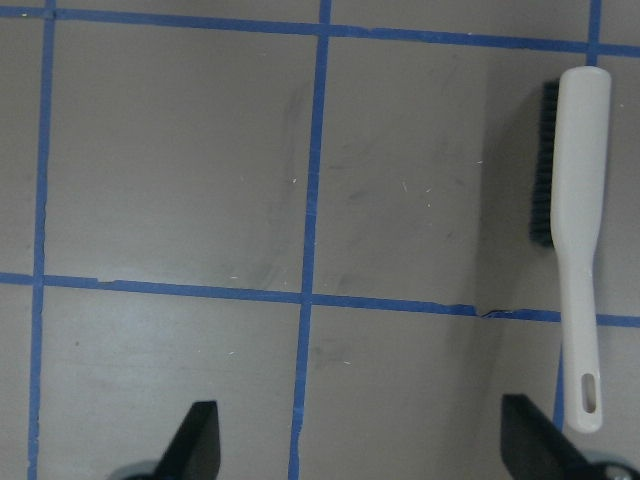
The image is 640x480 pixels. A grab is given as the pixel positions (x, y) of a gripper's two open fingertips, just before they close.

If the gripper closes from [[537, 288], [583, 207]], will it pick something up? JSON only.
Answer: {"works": false, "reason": "finger_hits_object"}

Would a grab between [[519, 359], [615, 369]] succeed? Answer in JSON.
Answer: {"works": false, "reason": "off_balance"}

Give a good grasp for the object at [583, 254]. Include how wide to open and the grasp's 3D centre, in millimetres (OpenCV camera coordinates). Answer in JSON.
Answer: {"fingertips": [[515, 230], [604, 238]], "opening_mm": 75, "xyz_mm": [202, -6, 392]}

